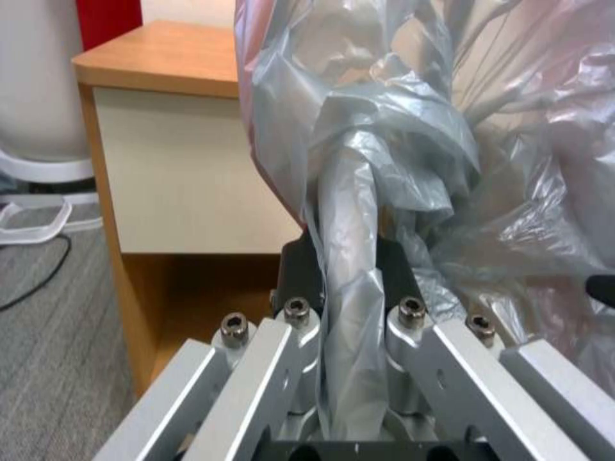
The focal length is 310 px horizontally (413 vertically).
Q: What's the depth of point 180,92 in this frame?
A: 0.293m.
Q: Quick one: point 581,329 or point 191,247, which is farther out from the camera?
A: Point 191,247.
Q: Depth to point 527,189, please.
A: 0.134m.
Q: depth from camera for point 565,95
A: 0.125m.
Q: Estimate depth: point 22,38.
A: 0.721m.
